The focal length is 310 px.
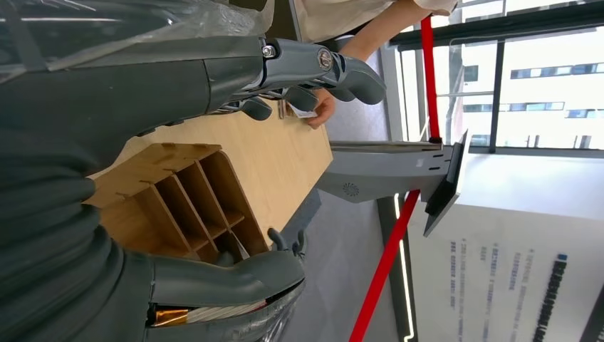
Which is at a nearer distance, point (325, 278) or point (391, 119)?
point (325, 278)

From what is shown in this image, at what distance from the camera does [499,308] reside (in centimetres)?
310.1

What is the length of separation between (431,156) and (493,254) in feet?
7.028

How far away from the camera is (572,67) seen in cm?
279.9

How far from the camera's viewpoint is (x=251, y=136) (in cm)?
51.9

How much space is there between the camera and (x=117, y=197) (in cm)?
26.5

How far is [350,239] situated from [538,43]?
8.319 feet

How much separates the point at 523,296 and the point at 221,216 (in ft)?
11.800

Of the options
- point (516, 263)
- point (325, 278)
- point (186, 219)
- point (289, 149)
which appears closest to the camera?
point (186, 219)

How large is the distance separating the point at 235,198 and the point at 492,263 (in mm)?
3280

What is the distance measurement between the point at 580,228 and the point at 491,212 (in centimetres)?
63.7

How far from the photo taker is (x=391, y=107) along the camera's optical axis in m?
3.114

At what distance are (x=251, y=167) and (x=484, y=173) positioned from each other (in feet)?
10.488

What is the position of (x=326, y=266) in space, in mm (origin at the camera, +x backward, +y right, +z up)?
(-2155, 159, -650)

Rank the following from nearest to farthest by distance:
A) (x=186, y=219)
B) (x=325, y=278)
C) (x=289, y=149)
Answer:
1. (x=186, y=219)
2. (x=289, y=149)
3. (x=325, y=278)

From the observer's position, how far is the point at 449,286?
320.8cm

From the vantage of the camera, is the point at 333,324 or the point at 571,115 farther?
the point at 571,115

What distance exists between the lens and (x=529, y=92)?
3016 mm

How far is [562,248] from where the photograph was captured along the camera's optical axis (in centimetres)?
257.6

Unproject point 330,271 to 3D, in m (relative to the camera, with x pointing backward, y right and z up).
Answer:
(-2.220, 0.194, -0.711)

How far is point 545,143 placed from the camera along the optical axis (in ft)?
10.328

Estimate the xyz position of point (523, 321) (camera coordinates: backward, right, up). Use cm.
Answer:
(-306.1, 221.2, -149.6)

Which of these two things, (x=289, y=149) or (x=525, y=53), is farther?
(x=525, y=53)
